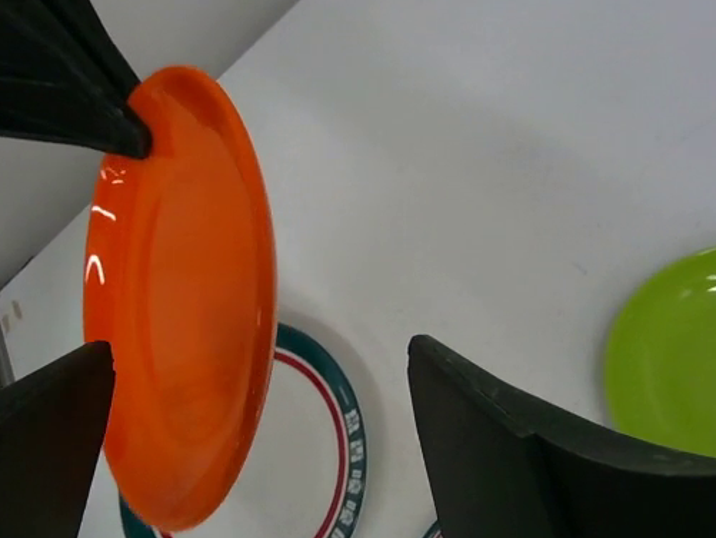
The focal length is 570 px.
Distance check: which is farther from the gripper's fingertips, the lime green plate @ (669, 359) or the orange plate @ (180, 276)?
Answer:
the lime green plate
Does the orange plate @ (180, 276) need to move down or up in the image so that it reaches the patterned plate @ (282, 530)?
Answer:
down
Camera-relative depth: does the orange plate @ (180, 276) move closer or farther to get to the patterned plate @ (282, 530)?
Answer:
farther
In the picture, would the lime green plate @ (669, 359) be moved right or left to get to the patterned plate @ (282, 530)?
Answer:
left
